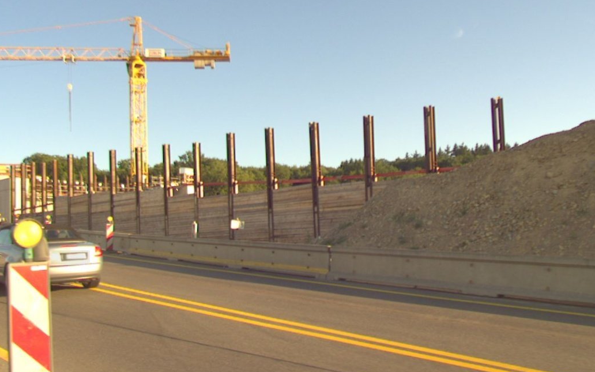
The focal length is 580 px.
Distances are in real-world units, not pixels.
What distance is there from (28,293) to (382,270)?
707cm

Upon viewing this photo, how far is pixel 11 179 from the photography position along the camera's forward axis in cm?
5198

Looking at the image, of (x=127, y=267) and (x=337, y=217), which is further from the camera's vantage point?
(x=337, y=217)

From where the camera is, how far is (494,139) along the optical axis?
892 inches

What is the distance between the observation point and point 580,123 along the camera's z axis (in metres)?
19.1

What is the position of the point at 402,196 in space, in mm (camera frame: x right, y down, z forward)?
(3654, 378, 19946)

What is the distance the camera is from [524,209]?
52.5 ft

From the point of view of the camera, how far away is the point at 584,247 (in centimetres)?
1357

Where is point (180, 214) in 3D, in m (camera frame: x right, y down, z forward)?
(-7.22, 1.71, 35.46)

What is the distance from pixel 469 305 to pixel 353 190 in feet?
57.0

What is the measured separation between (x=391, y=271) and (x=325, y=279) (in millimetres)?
1859

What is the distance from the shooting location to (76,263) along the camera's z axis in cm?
1000

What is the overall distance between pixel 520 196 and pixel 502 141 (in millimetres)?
6455

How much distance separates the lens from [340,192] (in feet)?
90.0

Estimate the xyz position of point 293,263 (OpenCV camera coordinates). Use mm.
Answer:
(-111, 1953, 14798)

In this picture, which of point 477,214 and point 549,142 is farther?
point 549,142

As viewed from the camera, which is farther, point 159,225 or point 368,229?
point 159,225

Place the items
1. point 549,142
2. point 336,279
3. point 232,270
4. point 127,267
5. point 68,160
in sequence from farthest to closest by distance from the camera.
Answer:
point 68,160 → point 549,142 → point 232,270 → point 336,279 → point 127,267

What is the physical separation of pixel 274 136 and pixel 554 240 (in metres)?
18.8

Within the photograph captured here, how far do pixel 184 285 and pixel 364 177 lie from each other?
50.8 ft

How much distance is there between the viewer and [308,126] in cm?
2885

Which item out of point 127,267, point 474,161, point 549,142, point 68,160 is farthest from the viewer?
point 68,160

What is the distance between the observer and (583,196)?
15350 mm
